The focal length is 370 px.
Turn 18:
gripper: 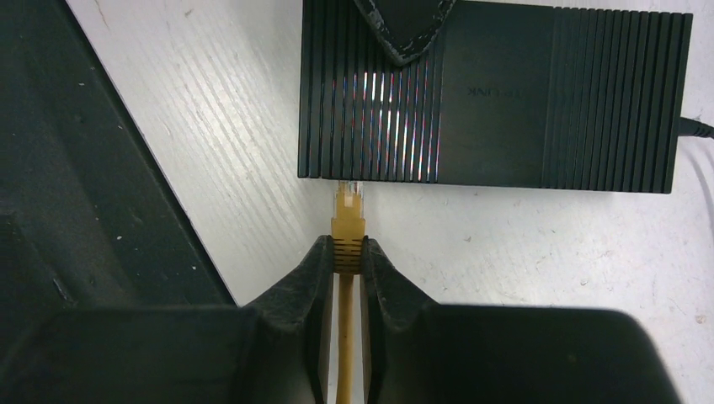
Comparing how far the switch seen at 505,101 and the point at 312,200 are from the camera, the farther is the point at 312,200.
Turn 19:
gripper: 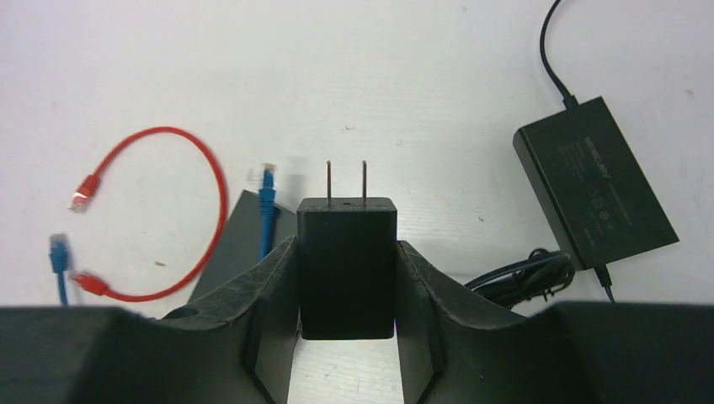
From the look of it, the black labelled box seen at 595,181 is 238 millimeters from the camera.
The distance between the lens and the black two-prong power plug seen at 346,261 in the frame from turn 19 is 131 millimeters.
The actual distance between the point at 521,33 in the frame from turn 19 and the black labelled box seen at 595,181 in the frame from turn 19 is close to 142 millimeters.
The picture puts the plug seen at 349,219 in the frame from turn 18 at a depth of 139 millimeters.
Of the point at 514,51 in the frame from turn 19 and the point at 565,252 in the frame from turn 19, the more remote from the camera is the point at 514,51 in the frame from turn 19.
